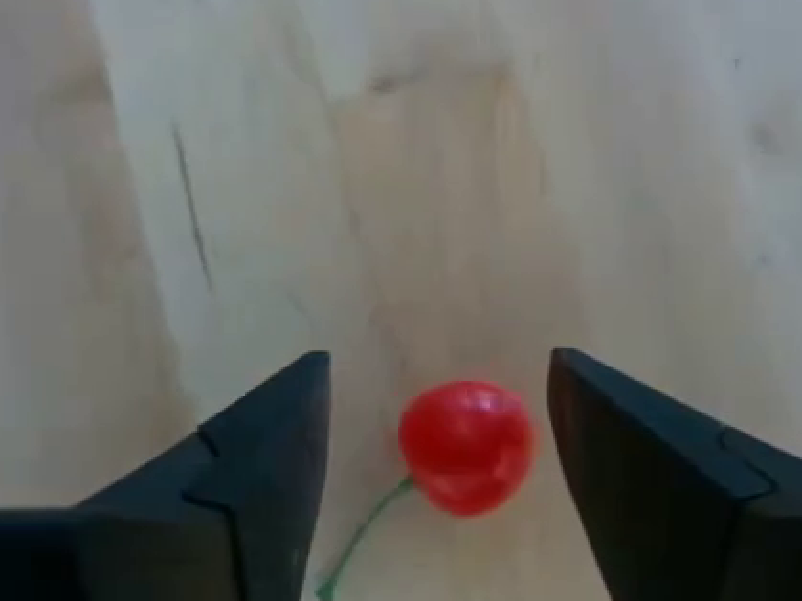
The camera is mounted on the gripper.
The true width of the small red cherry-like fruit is 25 mm.
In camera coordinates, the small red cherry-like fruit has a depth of 118 mm.
